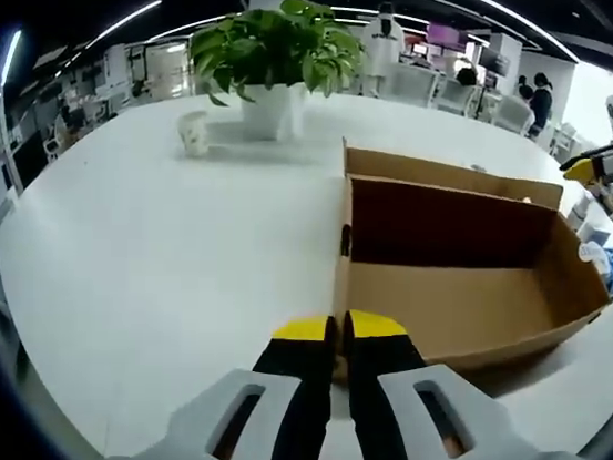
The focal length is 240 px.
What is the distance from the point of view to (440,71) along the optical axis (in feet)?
6.41

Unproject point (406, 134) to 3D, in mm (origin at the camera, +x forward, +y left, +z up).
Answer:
(536, -257, 247)

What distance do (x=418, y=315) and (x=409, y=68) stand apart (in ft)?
7.01

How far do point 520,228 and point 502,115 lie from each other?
9.403 ft

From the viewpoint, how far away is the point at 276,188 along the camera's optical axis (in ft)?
1.15

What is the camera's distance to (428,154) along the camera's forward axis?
45.4 centimetres

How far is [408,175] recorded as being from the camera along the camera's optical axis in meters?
0.34

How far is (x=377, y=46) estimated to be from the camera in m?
1.81

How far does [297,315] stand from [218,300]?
7.9 cm

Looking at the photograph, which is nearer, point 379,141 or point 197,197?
point 197,197

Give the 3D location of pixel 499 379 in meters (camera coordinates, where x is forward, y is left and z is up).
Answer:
(0.128, -0.171, -0.148)

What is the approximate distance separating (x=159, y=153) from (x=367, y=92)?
231.3 centimetres

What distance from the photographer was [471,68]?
1.61 metres

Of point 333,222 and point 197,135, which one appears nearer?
point 333,222

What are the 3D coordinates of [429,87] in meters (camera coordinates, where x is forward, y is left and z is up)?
(1.538, -1.033, 1.223)

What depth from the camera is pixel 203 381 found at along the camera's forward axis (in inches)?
6.11

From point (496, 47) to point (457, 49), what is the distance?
153.37 inches

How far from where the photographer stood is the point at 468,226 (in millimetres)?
208

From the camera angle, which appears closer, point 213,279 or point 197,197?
point 213,279

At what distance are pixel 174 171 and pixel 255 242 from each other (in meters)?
0.27

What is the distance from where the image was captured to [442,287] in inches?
8.25

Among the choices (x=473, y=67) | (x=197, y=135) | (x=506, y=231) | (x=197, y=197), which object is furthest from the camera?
(x=473, y=67)

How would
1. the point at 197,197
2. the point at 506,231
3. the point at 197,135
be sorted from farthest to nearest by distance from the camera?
the point at 197,135, the point at 197,197, the point at 506,231
